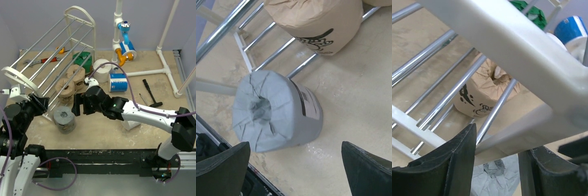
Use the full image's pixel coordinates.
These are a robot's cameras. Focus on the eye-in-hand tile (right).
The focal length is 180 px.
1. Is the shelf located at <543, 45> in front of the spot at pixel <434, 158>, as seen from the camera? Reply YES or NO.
YES
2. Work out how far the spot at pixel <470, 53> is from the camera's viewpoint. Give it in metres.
0.496 m
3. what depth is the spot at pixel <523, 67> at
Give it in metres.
0.060 m
